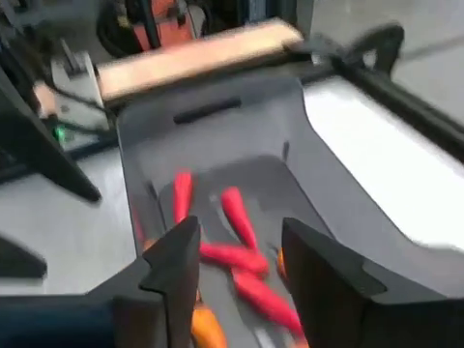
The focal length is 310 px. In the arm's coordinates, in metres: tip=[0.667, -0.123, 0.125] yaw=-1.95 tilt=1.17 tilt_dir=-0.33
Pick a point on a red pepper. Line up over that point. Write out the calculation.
Red pepper: at (271, 304)
Where the gripper would land: (255, 344)
Error right in the image ≈ 0.012 m
Error up in the image ≈ 0.019 m
Image right, in the arm's axes = (cos(yaw), sin(yaw)) = (cos(-1.95), sin(-1.95)) = (-0.370, -0.929)
Image up, in the arm's axes = (-sin(yaw), cos(yaw)) = (0.929, -0.370)
Move = error right · image right + error up · image up = 0.012 · (-0.370, -0.929) + 0.019 · (0.929, -0.370) = (0.013, -0.018) m
New position = tip + move = (0.667, -0.123) + (0.013, -0.018) = (0.680, -0.141) m
Length of the move = √(0.013² + (-0.018)²) = 0.022 m
Lined up before moving (within 0.02 m)? 0.022 ≥ 0.02, so no
